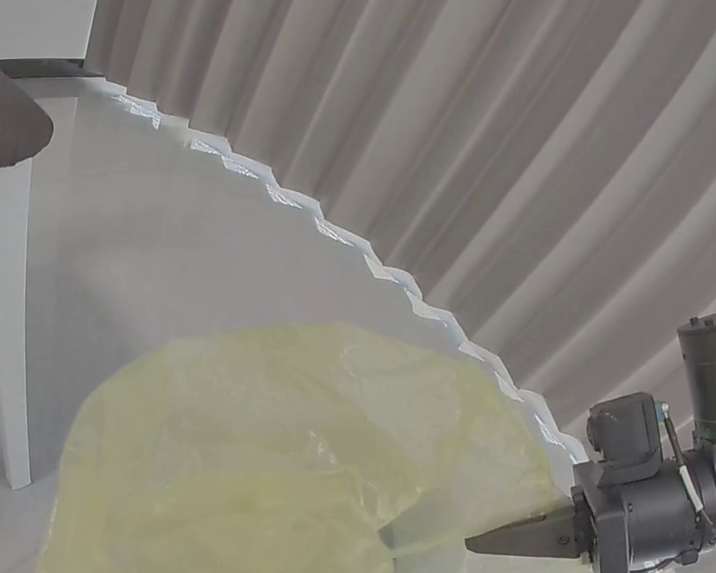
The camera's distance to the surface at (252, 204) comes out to 1.38 metres.
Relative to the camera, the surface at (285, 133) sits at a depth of 1.53 metres.
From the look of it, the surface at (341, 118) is 1.44 metres from the camera.
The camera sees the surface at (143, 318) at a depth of 0.72 metres.
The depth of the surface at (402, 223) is 1.43 metres.
